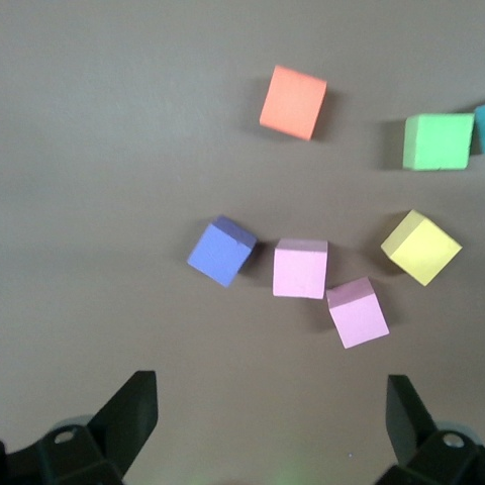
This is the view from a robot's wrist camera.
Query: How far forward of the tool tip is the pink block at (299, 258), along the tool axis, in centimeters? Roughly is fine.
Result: 31 centimeters
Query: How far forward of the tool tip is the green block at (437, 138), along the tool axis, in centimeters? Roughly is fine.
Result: 29 centimeters
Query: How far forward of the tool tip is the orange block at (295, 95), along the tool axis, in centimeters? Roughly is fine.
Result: 29 centimeters
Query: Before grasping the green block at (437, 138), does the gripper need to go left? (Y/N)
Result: N
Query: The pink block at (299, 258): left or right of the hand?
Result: right
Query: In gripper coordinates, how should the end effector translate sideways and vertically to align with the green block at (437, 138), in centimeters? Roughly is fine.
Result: right: 17 centimeters, up: 16 centimeters
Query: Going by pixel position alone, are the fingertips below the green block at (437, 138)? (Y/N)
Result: Y
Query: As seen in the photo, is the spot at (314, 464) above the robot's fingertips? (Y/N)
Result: N
